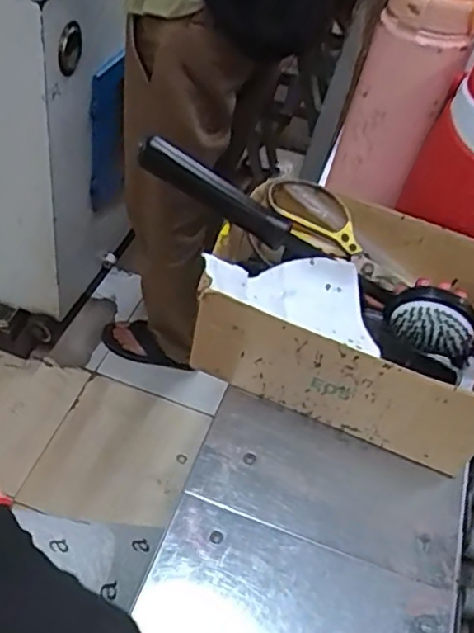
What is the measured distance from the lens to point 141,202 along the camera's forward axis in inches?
47.11

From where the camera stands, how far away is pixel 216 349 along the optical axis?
1.831ft

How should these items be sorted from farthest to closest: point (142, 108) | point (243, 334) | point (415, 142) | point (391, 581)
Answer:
point (142, 108)
point (415, 142)
point (243, 334)
point (391, 581)

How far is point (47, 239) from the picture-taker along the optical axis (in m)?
1.28

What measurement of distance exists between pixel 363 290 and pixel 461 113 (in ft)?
0.60

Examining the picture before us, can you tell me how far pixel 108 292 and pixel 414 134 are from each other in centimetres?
114.1

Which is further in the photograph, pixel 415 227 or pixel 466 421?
pixel 415 227

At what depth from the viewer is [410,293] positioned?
581 millimetres

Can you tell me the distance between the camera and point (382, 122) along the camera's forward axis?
0.66 m

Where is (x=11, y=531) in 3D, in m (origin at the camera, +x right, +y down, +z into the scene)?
(-0.111, 0.105, 0.278)

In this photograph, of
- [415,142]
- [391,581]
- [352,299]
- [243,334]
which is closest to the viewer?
[391,581]

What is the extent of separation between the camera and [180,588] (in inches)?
17.20

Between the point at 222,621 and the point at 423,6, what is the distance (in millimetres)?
557

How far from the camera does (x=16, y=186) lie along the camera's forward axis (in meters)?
1.23

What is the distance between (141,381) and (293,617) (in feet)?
3.52

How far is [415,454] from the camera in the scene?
21.62 inches

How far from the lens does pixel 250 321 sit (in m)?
0.52

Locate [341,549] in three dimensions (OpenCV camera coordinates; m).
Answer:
(0.084, 0.187, 0.480)

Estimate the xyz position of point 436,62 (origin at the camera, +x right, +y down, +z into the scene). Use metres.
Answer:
(0.186, -0.236, 0.650)

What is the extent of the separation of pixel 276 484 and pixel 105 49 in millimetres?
982

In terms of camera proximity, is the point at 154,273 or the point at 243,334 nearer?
the point at 243,334

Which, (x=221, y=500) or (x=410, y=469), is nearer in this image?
(x=221, y=500)

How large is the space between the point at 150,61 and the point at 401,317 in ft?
2.14
